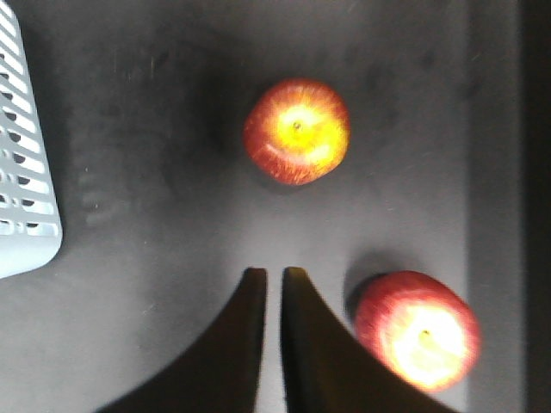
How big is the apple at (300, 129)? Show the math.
Real size ≈ 7.5 cm
Endpoints: (261, 169), (336, 94)
Size in pixels = sqrt((336 - 261)^2 + (169 - 94)^2) = 106 px
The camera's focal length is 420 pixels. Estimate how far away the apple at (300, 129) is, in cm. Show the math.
Distance = focal length * real size / size in pixels = 420 * 7.5 / 106 = 29.7 cm
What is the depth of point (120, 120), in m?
0.371
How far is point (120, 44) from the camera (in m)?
0.379
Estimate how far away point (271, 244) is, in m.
0.360
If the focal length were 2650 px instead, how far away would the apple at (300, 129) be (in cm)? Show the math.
Distance = focal length * real size / size in pixels = 2650 * 7.5 / 106 = 187.5 cm
